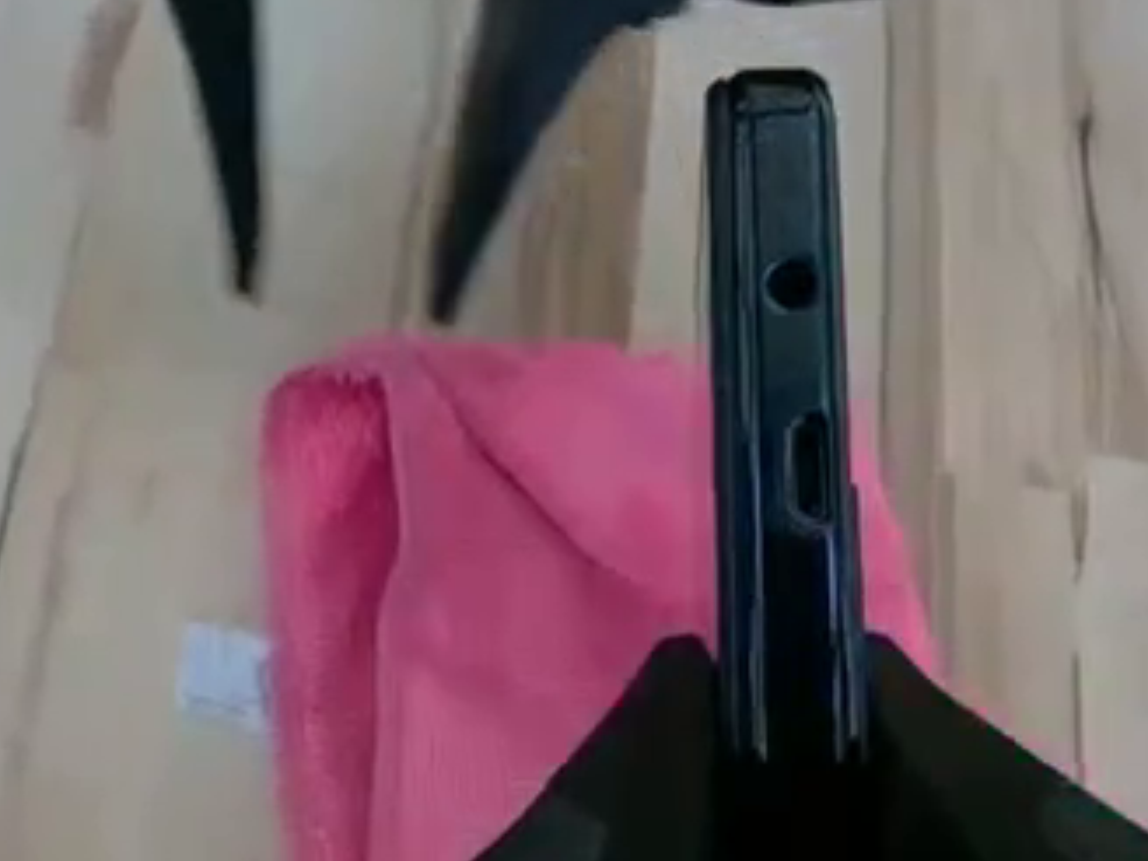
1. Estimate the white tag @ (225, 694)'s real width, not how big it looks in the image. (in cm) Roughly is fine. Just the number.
2
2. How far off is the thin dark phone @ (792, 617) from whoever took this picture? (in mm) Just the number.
84
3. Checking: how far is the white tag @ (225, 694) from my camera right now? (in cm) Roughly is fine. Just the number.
25
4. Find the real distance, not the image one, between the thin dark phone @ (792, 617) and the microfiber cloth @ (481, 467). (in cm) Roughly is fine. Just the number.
18
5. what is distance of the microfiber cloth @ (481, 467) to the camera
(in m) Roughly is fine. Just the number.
0.25
